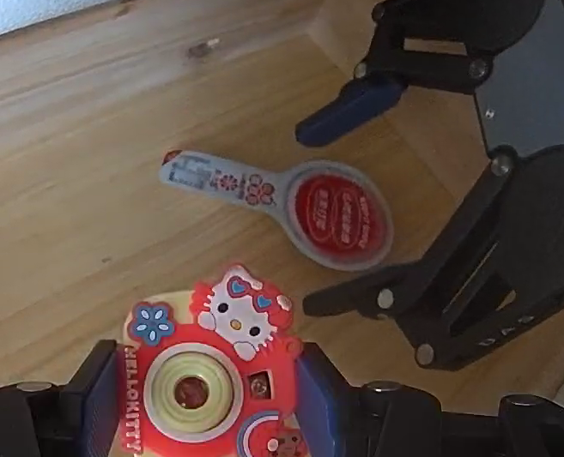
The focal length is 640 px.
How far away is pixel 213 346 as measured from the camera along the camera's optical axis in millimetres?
135

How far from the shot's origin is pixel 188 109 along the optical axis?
0.304 metres

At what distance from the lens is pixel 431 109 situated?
13.39 inches

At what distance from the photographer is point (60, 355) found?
230 millimetres

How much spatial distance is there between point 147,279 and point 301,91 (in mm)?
139

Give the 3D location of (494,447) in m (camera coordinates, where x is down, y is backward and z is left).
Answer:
(0.033, -0.088, -0.032)

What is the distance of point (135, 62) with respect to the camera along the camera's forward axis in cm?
29.3

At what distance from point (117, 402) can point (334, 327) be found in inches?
6.45

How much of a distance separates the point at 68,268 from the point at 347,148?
15.6cm

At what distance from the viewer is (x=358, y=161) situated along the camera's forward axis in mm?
330

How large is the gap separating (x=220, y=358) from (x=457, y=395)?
7.00 inches

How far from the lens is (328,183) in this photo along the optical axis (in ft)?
1.025

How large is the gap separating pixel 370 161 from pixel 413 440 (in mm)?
257

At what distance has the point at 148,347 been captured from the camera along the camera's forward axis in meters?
0.133

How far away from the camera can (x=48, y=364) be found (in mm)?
226

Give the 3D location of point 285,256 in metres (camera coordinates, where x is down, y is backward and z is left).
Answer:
(0.013, -0.287, -0.002)

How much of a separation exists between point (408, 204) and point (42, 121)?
18.5 cm

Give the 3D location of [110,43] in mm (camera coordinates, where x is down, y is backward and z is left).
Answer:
(-84, -273, 76)
